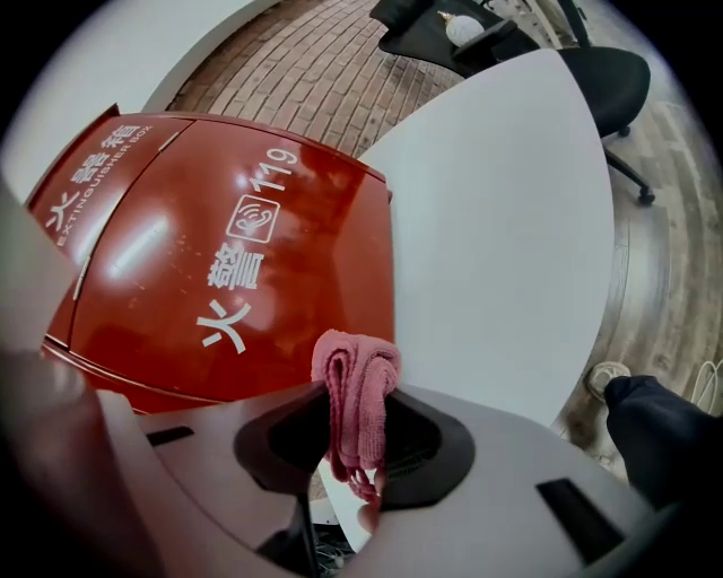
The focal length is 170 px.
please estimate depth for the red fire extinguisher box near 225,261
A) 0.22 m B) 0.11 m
B)
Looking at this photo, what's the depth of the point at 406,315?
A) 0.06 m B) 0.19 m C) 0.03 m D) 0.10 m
B)
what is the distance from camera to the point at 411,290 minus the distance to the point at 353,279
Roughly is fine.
0.03 m
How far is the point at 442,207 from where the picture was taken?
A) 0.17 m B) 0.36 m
A)
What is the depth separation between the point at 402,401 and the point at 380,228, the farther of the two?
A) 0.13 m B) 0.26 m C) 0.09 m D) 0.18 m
A)
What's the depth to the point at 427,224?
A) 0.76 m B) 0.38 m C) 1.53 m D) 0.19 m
D)
